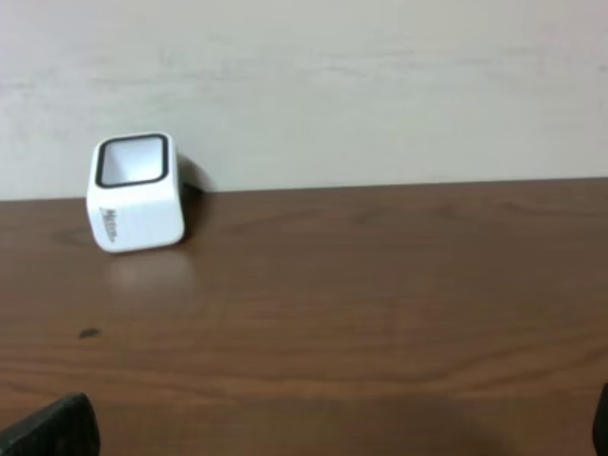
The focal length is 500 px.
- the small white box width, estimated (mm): 86
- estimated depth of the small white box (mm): 471
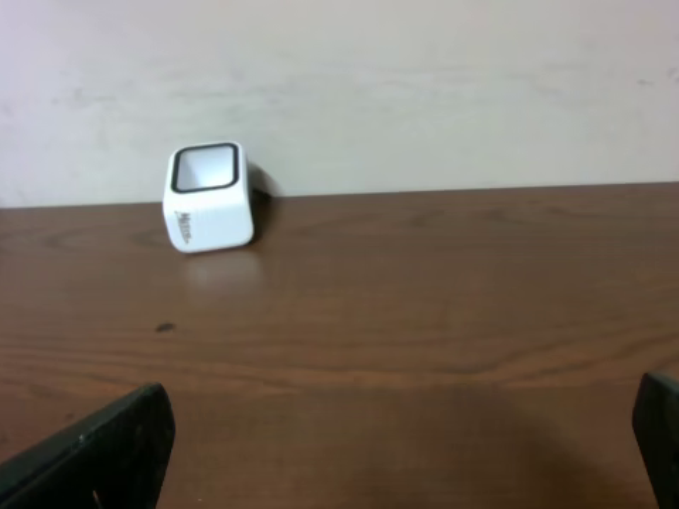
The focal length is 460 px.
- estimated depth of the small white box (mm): 472
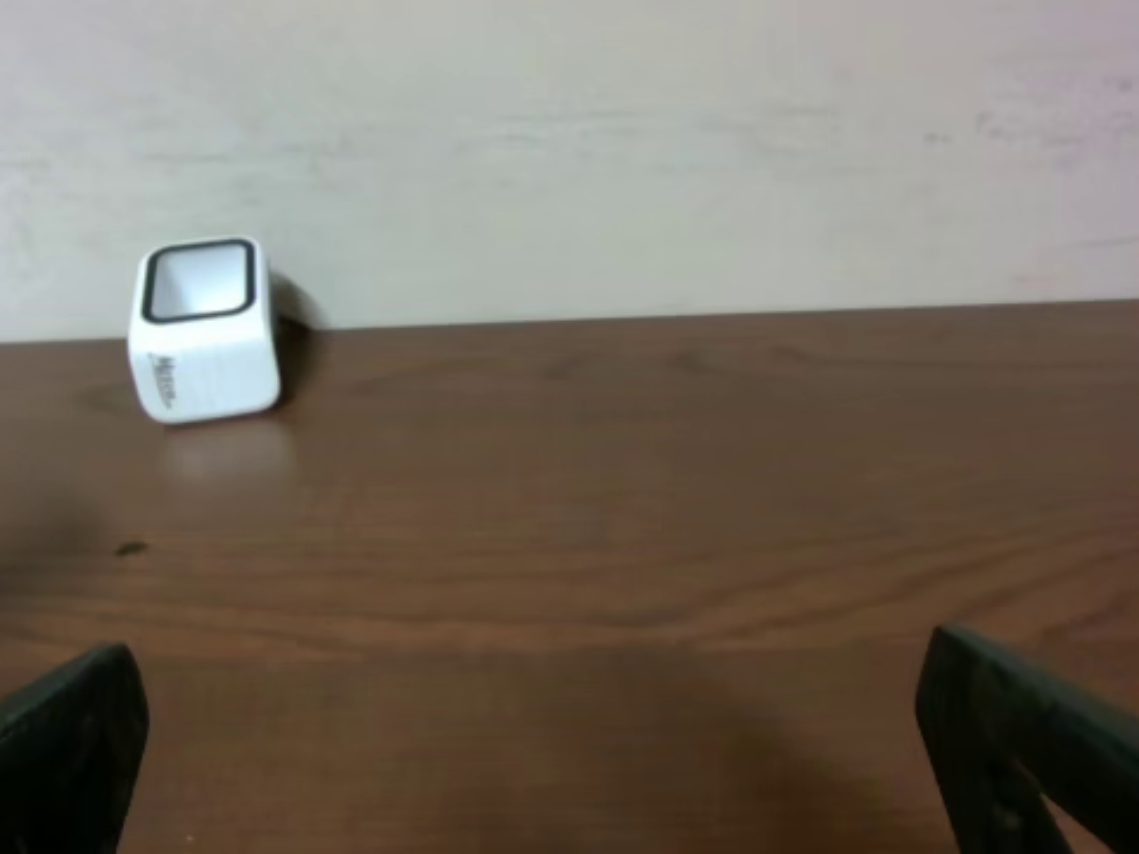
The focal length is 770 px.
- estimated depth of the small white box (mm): 471
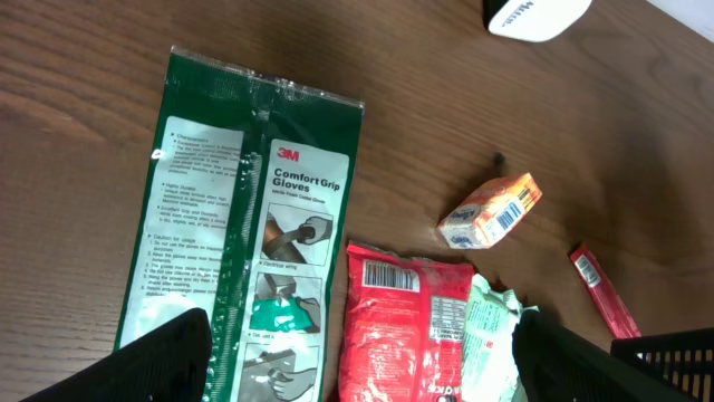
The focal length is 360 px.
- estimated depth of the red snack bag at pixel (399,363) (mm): 257
